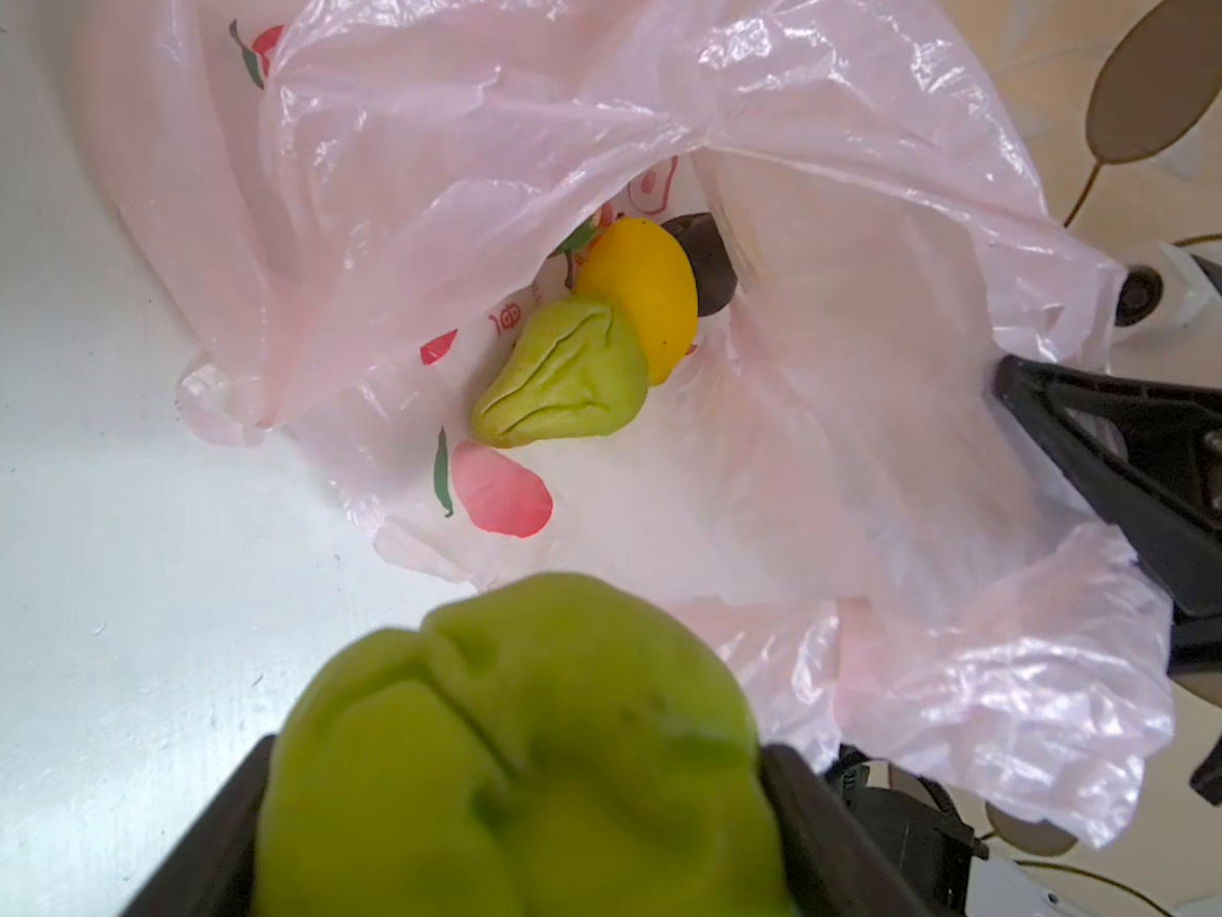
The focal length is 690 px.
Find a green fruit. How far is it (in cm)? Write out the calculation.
Pixel: (517, 824)
Opposite edges: (266, 793), (762, 793)
Size in the image = 762 - 266 = 496 px
Real size ≈ 5.4 cm
Distance from the camera = focal length × real size / size in the image = 690 × 5.4 / 496 = 7.5 cm
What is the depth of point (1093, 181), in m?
0.605
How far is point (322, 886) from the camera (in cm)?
6.8
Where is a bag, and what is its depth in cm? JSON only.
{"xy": [517, 4], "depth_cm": 16.1}
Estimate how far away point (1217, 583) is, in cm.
19.4
